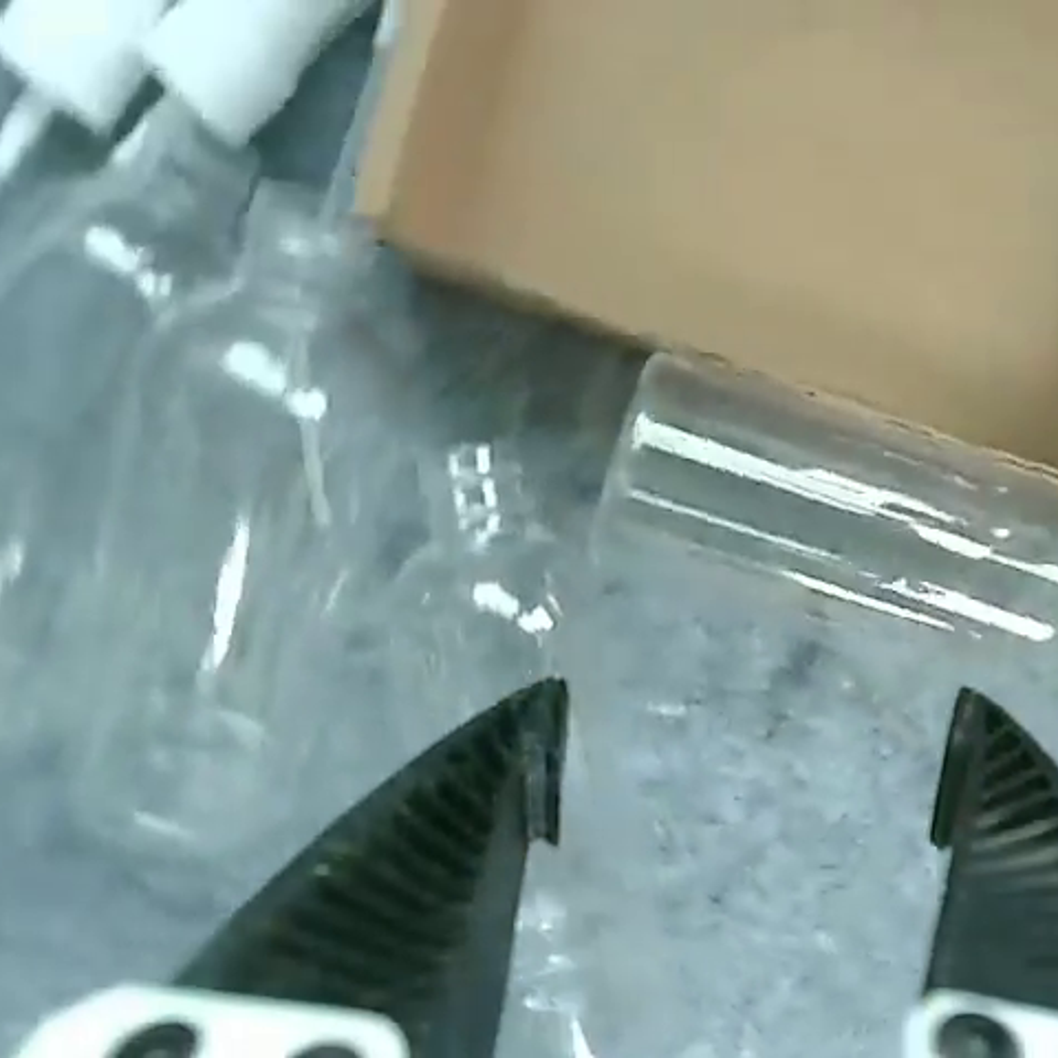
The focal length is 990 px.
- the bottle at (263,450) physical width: 53 millimetres
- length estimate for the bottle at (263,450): 135 millimetres
